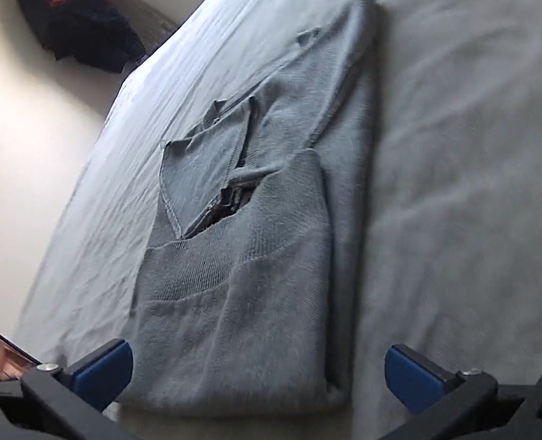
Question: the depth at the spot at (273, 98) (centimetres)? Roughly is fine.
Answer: 36 cm.

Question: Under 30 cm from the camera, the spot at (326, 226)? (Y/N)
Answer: Y.

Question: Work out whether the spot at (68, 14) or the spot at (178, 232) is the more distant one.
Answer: The spot at (68, 14).

